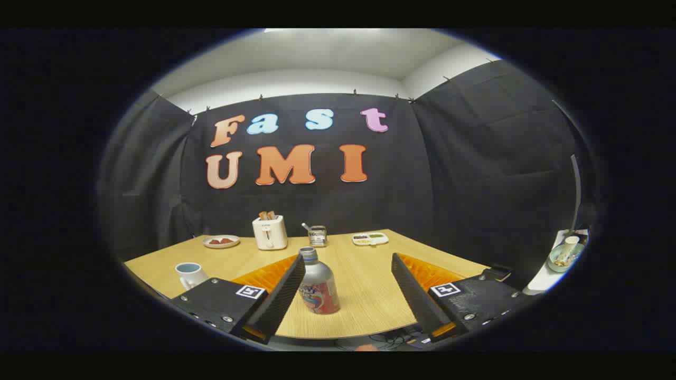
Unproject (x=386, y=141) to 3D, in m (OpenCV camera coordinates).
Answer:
(0.269, -0.361, 0.977)

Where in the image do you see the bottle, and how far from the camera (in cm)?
(318, 285), 23.4 cm

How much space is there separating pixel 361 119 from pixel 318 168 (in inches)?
17.65

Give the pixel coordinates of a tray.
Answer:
(370,239)

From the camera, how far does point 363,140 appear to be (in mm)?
948

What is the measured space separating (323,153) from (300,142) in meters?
0.147

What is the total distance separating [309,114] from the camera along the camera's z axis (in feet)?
2.924

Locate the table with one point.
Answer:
[369, 301]

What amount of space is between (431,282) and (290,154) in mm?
908

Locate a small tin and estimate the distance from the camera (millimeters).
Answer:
[317, 236], 713 millimeters

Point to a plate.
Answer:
[221,241]

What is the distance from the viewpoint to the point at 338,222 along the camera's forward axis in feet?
2.992

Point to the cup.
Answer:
[190,273]

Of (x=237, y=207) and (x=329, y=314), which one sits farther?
(x=237, y=207)

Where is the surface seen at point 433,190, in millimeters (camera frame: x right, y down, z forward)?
(588, -20, 992)

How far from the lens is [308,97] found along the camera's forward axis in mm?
894

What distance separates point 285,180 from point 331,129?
1.386 ft

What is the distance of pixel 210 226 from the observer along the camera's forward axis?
0.777m

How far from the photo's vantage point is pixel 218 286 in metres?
0.063

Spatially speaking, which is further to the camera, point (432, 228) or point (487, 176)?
point (432, 228)

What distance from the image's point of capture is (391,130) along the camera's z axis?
984mm

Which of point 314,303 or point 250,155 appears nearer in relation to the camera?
point 314,303

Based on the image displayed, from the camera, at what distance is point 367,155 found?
950mm
